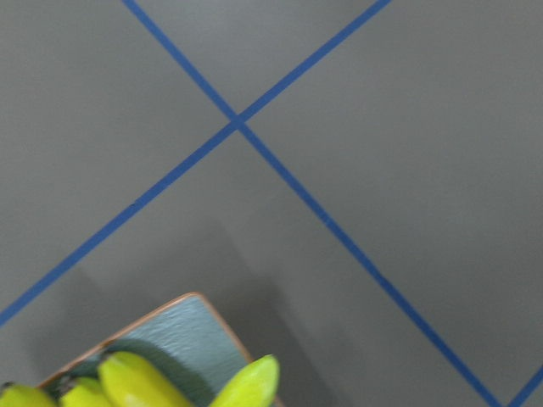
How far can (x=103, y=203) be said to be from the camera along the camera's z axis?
0.40 m

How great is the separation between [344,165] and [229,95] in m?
0.14

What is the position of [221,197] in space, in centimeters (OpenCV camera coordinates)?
(-5.1, -0.7, 40.3)

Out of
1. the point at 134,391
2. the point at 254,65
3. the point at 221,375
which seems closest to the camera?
the point at 134,391

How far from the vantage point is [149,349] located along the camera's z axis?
335 millimetres

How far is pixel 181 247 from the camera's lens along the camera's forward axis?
15.57 inches

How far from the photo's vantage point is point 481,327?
0.41 meters

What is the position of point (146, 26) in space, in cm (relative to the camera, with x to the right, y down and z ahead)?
(-13.2, -18.9, 41.5)

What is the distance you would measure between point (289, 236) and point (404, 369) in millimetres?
177

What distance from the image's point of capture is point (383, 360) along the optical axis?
399 millimetres

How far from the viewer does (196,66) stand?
41.5 cm

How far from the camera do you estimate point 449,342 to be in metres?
0.41

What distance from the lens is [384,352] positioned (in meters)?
0.40

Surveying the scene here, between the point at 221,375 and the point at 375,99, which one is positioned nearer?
the point at 221,375

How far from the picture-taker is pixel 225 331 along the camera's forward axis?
13.44 inches

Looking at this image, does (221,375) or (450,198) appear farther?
(450,198)

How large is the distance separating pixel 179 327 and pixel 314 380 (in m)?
0.15

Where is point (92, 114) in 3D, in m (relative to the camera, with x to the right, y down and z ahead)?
(-0.184, -0.093, 0.403)

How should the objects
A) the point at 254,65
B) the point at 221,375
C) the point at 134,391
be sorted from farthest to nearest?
the point at 254,65, the point at 221,375, the point at 134,391

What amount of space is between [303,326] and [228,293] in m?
0.08

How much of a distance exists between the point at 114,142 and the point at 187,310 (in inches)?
7.45

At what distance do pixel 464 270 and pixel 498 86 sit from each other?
208 millimetres

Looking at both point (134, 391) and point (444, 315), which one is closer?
point (134, 391)
